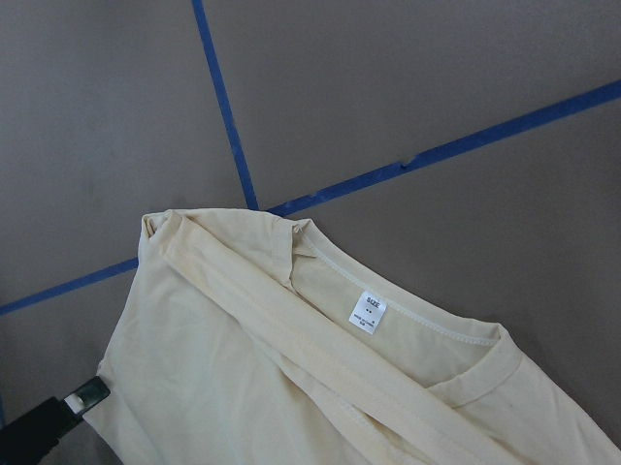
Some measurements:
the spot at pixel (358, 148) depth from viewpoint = 32.7 cm
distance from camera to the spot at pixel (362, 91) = 32.4 cm
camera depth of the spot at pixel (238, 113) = 37.2 cm
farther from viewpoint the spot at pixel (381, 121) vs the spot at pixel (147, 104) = the spot at pixel (147, 104)
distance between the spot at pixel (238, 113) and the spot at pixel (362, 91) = 10.9 cm
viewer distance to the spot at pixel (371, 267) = 32.4 cm
